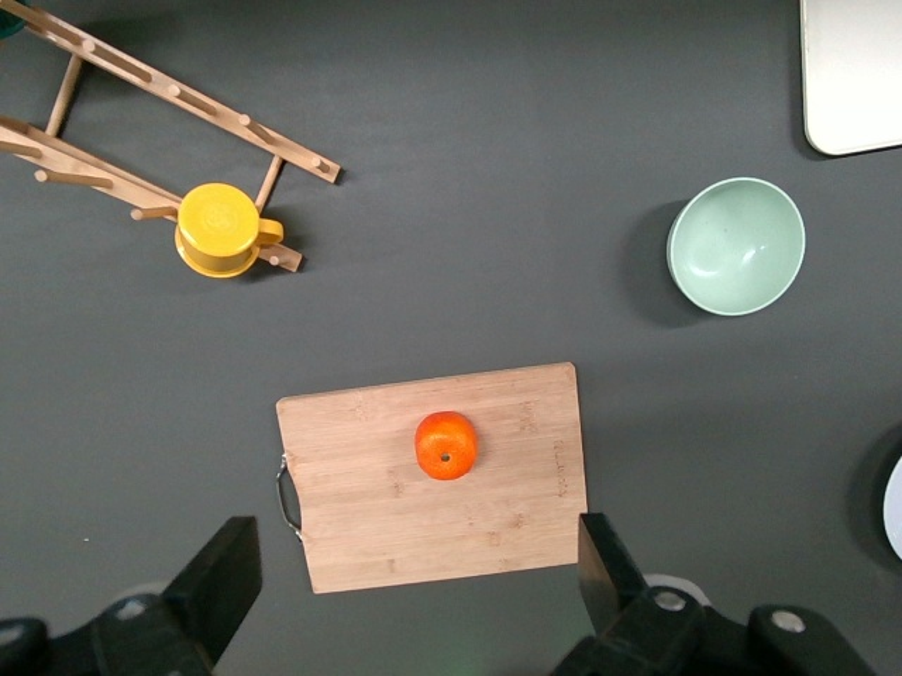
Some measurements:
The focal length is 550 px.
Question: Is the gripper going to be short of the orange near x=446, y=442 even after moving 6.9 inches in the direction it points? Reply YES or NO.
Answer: YES

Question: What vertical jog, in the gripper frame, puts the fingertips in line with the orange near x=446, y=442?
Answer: down: 2.8 inches

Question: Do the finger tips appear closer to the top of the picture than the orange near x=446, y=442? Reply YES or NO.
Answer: NO

